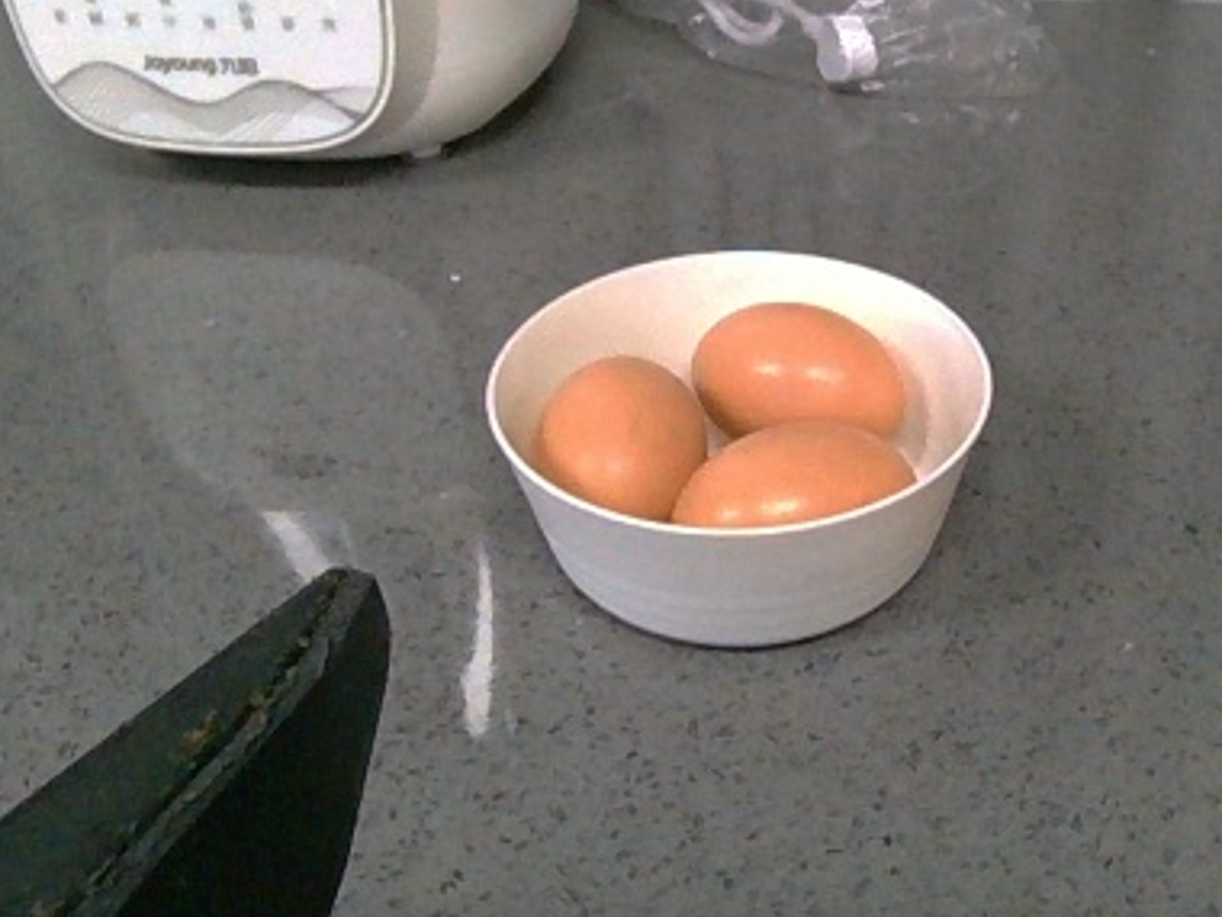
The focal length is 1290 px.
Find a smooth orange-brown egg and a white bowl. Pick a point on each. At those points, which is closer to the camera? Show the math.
Smooth orange-brown egg: at (770, 365), depth ≈ 32.6 cm
White bowl: at (686, 583), depth ≈ 27.1 cm
Compare the depths: 27.1 < 32.6
Closer: white bowl
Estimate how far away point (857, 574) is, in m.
0.279
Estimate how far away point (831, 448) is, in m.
0.286
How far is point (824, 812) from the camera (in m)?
0.252
